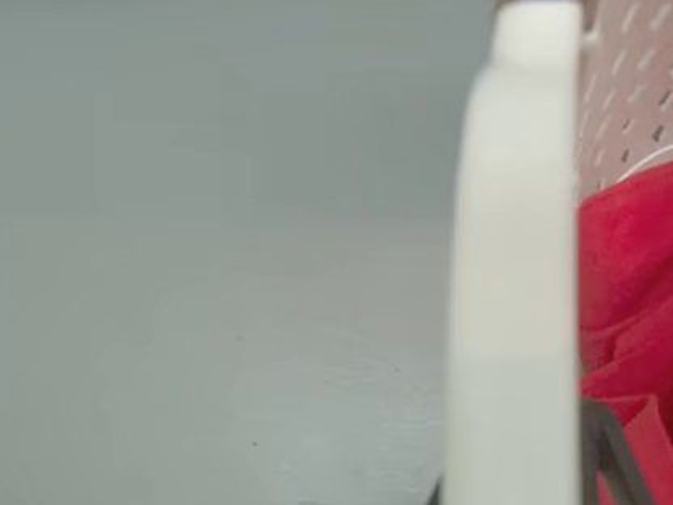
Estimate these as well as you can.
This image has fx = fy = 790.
In the real scene, the spot at pixel (322, 76) and the spot at pixel (13, 183) are separated by ten centimetres, point to point.
In the real scene, the spot at pixel (165, 46) and the spot at pixel (478, 21) are separated by ten centimetres, point to point.
Seen from the camera, the spot at pixel (135, 12) lies at a depth of twenty-eight centimetres.
The depth of the spot at pixel (322, 76) is twenty-six centimetres.
From where the picture was taken, the spot at pixel (382, 127) is about twenty-six centimetres away.
From the viewpoint of this photo, the spot at pixel (94, 340) is twenty-six centimetres away.
From the viewpoint of this photo, the spot at pixel (165, 46) is twenty-seven centimetres away.
The Euclidean distance from the spot at pixel (382, 127) to the spot at pixel (94, 340) measures eleven centimetres.
